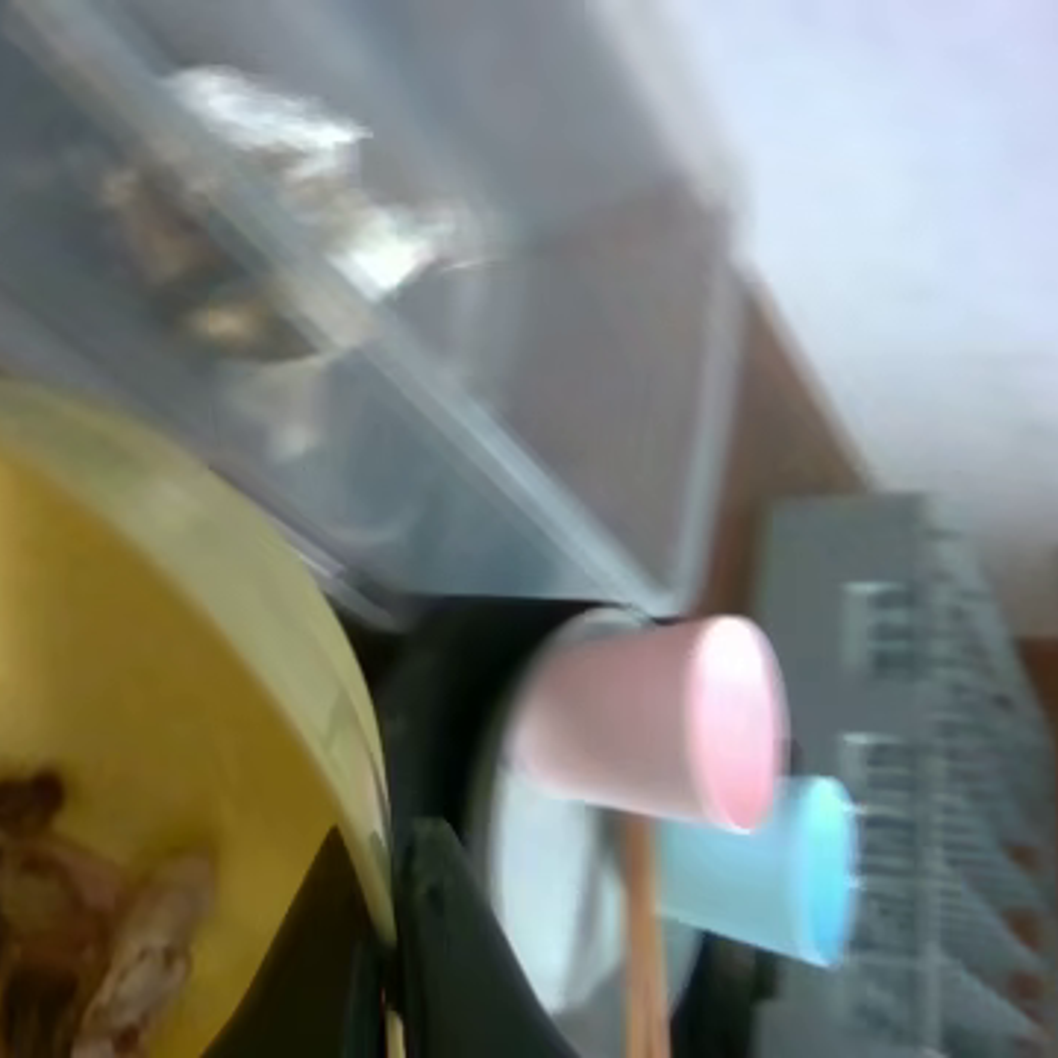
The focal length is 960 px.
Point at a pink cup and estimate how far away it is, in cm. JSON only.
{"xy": [648, 736], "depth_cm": 32.1}
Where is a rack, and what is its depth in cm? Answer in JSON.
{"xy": [921, 724], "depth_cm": 53.4}
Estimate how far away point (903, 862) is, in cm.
51.0
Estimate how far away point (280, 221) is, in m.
0.170
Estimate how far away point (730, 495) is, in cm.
60.5
